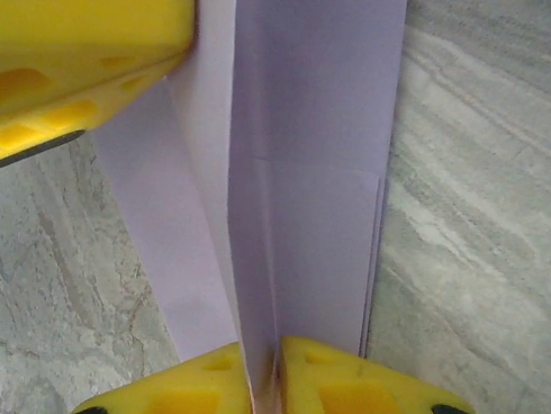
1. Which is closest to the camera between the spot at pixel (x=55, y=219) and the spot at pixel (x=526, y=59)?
the spot at pixel (x=526, y=59)
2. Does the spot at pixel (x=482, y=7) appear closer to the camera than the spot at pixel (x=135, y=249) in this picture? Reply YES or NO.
YES
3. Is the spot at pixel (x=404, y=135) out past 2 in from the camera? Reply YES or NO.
YES
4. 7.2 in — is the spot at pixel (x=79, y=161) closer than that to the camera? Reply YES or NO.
YES
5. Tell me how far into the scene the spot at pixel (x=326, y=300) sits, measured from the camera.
3.6 in
